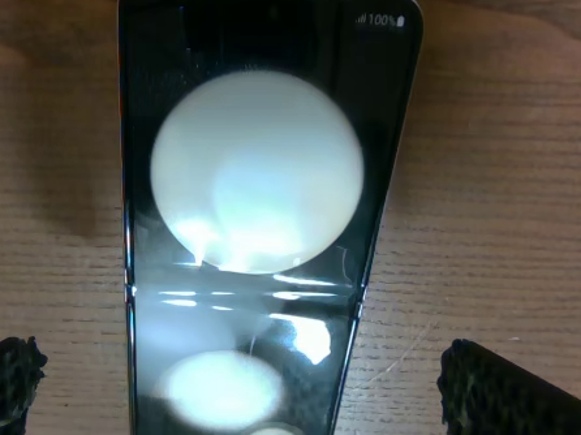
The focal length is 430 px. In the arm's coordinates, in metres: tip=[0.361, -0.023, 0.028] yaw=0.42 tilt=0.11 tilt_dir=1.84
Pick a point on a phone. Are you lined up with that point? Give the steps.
Phone: at (259, 202)
Where the gripper would land: (237, 295)
Error right in the picture ≈ 0.005 m
Error up in the picture ≈ 0.029 m
Picture right, in the arm's axes = (cos(yaw), sin(yaw)) = (cos(0.42), sin(0.42)) = (0.913, 0.408)
Picture up, in the arm's axes = (-sin(yaw), cos(yaw)) = (-0.408, 0.913)
Move = error right * picture right + error up * picture up = 0.005 * (0.913, 0.408) + 0.029 * (-0.408, 0.913) = (-0.007, 0.029) m
New position = tip + move = (0.361, -0.023) + (-0.007, 0.029) = (0.354, 0.006) m
Distance to move = sqrt((-0.007)^2 + 0.029^2) = 0.030 m
Lined up (within 0.02 m)? 0.030 >= 0.02, so no
